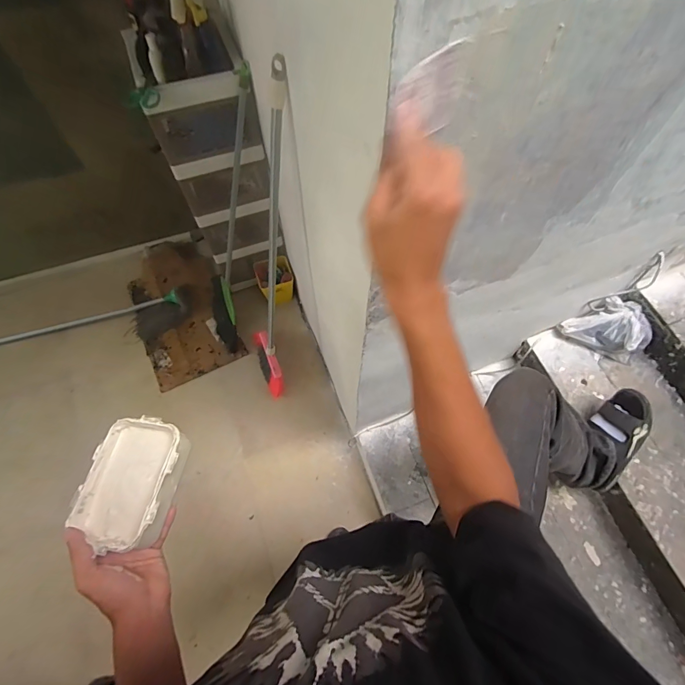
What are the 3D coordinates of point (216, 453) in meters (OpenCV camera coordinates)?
(-0.494, 0.436, 1.522)

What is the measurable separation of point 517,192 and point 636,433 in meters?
0.747

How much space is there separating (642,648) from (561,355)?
759 millimetres

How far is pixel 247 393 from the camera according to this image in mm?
1653

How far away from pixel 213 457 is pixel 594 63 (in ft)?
5.069

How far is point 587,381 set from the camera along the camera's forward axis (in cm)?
110.9

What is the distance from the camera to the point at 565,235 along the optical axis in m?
0.686

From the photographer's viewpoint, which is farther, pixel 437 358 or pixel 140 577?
pixel 140 577

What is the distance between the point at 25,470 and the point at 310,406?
117.6 centimetres

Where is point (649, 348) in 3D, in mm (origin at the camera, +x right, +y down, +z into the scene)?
(906, 17, 1125)

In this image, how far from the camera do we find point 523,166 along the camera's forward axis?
1.583ft

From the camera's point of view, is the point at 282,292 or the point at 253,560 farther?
the point at 282,292

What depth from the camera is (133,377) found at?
1.688 meters

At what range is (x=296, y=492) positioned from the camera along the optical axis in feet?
4.824

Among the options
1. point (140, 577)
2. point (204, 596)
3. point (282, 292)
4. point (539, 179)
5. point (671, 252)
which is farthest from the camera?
point (282, 292)

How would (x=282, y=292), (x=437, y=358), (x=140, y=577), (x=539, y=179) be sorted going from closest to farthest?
(x=437, y=358), (x=140, y=577), (x=539, y=179), (x=282, y=292)

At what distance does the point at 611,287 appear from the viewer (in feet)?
3.426

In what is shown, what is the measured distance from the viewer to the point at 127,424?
490 mm

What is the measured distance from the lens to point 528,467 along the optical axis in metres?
0.590

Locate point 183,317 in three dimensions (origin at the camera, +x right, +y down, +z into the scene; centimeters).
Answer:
(-73.8, -11.8, 178.9)

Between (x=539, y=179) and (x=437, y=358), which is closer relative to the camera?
(x=437, y=358)

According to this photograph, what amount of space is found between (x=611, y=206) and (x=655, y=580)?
96.8cm

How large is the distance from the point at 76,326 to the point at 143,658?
5.916 ft
